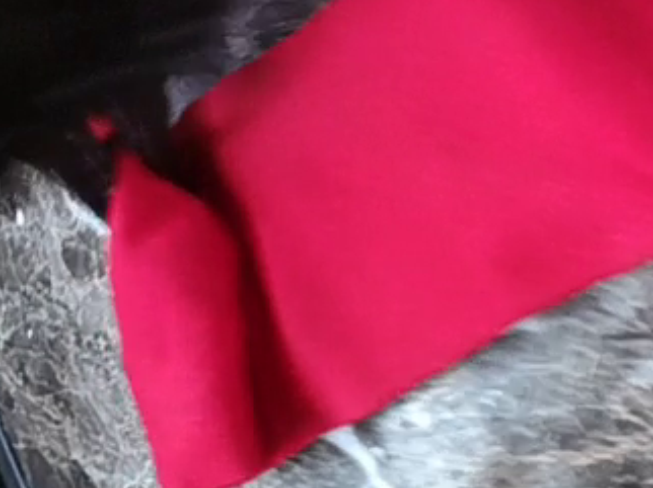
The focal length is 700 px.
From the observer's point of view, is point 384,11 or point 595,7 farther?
point 384,11

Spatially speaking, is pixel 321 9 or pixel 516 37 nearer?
pixel 516 37

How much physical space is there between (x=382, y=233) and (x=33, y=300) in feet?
0.36

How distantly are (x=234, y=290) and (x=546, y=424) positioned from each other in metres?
0.06

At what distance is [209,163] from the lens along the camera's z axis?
145mm

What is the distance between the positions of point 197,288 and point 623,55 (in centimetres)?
8.3

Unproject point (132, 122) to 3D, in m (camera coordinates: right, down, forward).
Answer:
(-0.035, -0.022, 0.121)

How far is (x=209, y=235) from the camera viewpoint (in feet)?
0.42

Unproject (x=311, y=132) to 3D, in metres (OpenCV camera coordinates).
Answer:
(-0.003, -0.022, 0.134)

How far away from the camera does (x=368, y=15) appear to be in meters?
0.13

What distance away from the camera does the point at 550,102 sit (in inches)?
4.30

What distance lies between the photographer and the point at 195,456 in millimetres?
111

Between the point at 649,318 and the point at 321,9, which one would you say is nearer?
the point at 649,318

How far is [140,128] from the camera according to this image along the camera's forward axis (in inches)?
4.83

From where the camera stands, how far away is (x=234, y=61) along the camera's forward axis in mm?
154

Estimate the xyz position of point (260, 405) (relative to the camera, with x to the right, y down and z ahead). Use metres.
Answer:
(-0.012, 0.029, 0.122)

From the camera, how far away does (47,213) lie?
18.3 centimetres

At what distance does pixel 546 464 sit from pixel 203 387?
2.33 inches

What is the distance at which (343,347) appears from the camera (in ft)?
0.40

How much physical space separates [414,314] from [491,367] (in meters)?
0.02
